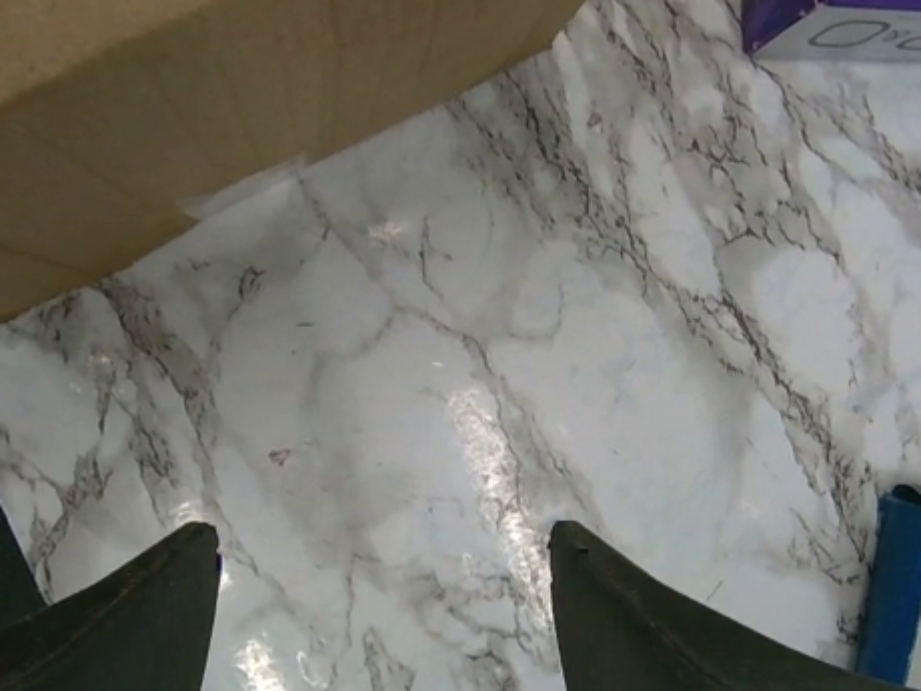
How far across, left or right, is the purple box near 811,3 from the jaws in metres? Roughly is fine.
Answer:
right 0.15 meters
What is the depth gap between the gripper fingertips and the purple box near 811,3, along the approach direction only in metres? Roughly is fine.
Answer:
0.21 meters
